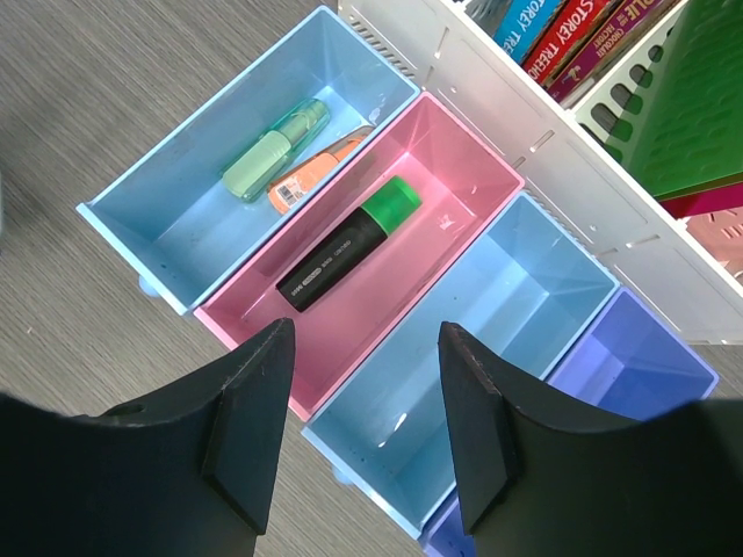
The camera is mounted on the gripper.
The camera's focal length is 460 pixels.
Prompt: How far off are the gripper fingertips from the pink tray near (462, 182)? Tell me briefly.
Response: About 17.0 cm.

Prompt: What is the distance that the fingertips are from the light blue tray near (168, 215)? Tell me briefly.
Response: My estimate: 18.5 cm.

